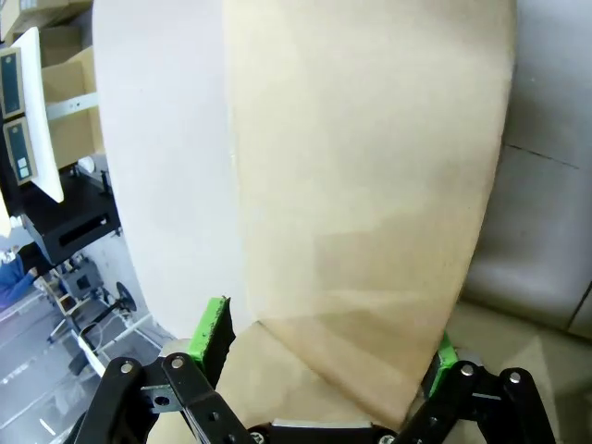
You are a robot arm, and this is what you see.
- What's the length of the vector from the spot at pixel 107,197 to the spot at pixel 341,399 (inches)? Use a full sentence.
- In the real scene, the spot at pixel 107,197 and the spot at pixel 341,399 are separated by 96 inches, point to point.
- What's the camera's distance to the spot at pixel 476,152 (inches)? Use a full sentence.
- The camera is separated from the spot at pixel 476,152 by 3 inches.
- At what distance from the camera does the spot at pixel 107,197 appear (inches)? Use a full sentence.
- In camera coordinates, the spot at pixel 107,197 has a depth of 85 inches.
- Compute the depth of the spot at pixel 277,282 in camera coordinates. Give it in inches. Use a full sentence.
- From the lens, the spot at pixel 277,282 is about 7 inches away.
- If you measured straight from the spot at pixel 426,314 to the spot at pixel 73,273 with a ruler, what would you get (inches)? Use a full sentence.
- Going straight from the spot at pixel 426,314 to the spot at pixel 73,273 covers 155 inches.
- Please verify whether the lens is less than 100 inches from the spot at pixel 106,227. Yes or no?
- Yes
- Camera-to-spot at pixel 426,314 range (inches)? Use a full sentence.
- As far as I can tell, the spot at pixel 426,314 is 5 inches from the camera.
